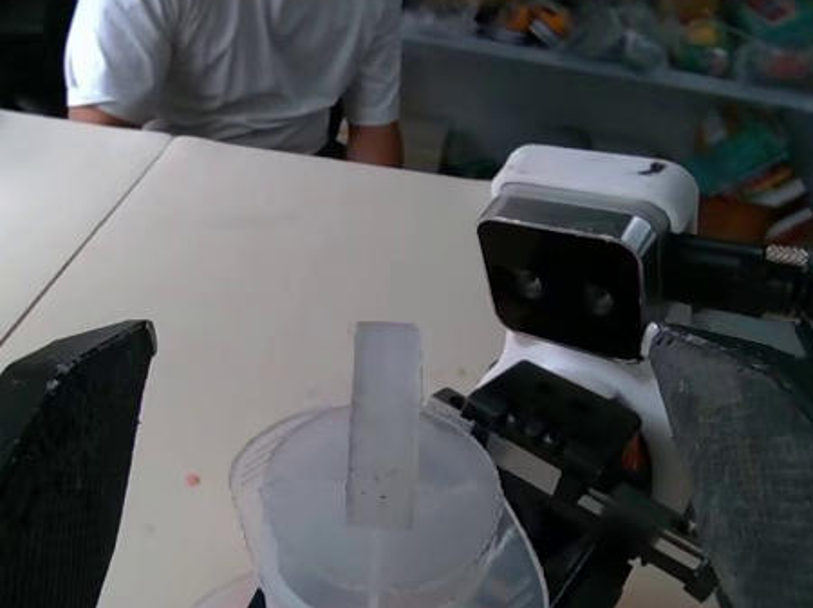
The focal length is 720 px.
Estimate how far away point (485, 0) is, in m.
1.427
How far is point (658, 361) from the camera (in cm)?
10.2
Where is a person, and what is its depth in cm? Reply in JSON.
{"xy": [242, 2], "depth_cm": 91.6}
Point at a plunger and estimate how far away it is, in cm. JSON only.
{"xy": [383, 424], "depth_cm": 10.6}
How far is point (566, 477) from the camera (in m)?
0.159
